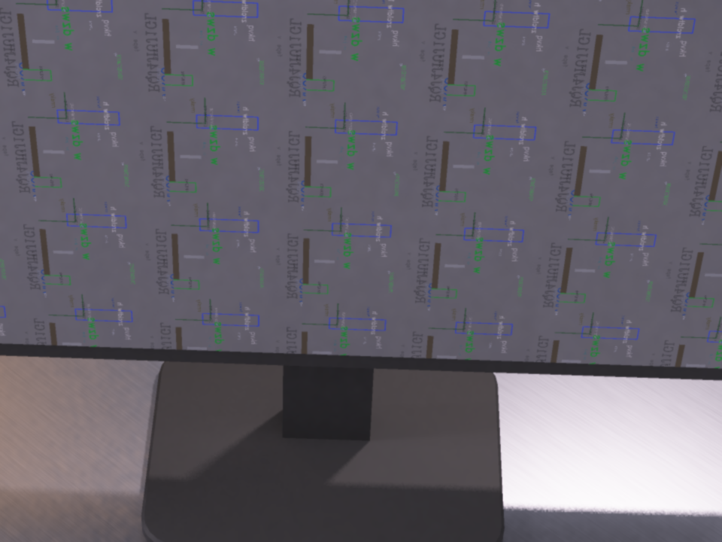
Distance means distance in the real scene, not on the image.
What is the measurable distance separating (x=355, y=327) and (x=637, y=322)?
165 mm

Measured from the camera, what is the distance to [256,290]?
1156 mm

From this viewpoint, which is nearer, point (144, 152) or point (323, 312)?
point (144, 152)

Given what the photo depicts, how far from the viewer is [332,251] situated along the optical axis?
1134 mm

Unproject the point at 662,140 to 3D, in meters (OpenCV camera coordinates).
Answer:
(0.162, -0.070, 1.075)

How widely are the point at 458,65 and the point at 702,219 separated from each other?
0.174 metres

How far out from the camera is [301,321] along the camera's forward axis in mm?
1173

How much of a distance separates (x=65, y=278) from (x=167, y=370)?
16.3cm

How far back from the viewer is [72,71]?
41.31 inches

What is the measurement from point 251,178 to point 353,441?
231mm

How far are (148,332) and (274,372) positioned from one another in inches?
5.49

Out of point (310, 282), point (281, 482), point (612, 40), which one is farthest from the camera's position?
point (281, 482)

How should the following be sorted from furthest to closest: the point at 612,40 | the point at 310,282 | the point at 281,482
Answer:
the point at 281,482 > the point at 310,282 > the point at 612,40

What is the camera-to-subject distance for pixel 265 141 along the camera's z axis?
3.541 feet

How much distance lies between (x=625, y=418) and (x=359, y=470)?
182 millimetres

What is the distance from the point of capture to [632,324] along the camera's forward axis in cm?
117.0

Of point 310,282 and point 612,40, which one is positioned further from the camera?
point 310,282

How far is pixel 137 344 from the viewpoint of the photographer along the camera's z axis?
1188 millimetres

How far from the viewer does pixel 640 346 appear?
118.3 cm

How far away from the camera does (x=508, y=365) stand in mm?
1196

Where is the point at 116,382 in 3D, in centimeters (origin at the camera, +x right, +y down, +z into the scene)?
(-15.9, 7.2, 130.2)

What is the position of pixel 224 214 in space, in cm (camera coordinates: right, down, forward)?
(-7.6, -3.1, 111.6)
